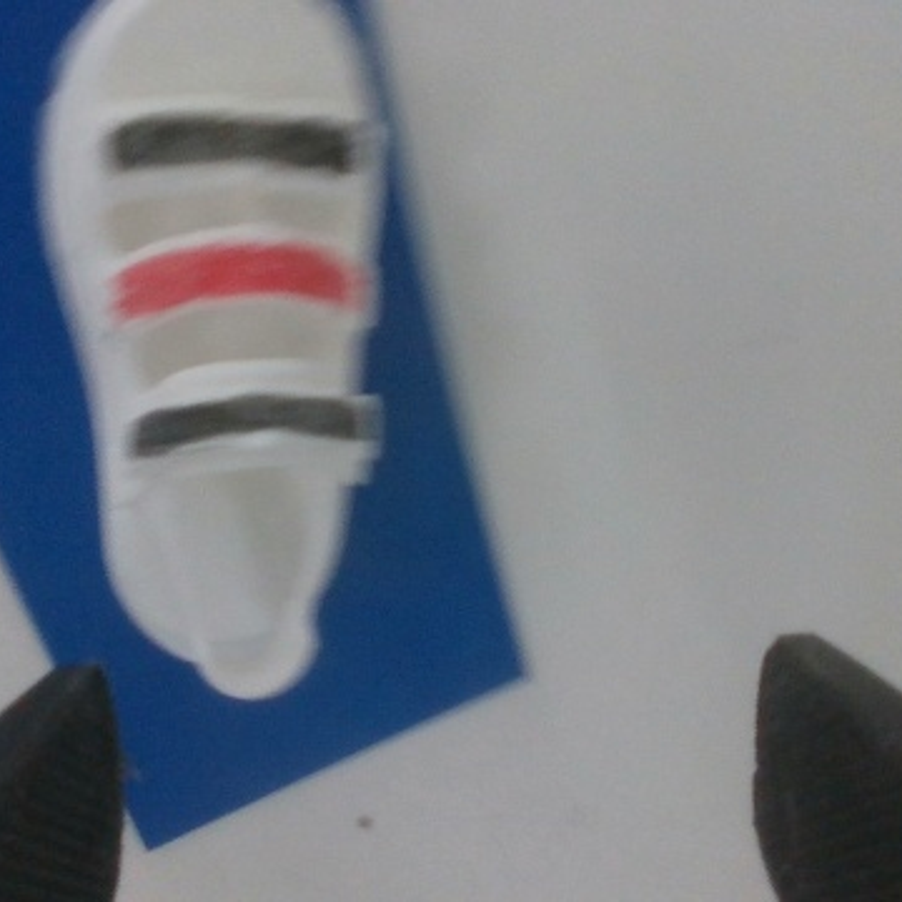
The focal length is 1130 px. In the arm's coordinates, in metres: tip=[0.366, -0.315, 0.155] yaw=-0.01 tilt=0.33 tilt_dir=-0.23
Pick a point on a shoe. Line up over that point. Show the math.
Shoe: at (231, 316)
Spot straight below the gripper: (265, 417)
Gap right in the picture ≈ -0.003 m
Gap up in the picture ≈ 0.017 m
Picture right, in the arm's axes = (cos(yaw), sin(yaw)) = (cos(-0.01), sin(-0.01)) = (1.000, -0.010)
Picture up, in the arm's axes = (-sin(yaw), cos(yaw)) = (0.010, 1.000)
Move = gap right × picture right + gap up × picture up = -0.003 × (1.000, -0.010) + 0.017 × (0.010, 1.000) = (-0.003, 0.017) m
Goal = tip + move = (0.366, -0.315) + (-0.003, 0.017) = (0.363, -0.298) m
Length of the move = √((-0.003)² + 0.017²) = 0.017 m
Lined up already (within 0.02 m)? 0.017 < 0.02, so yes
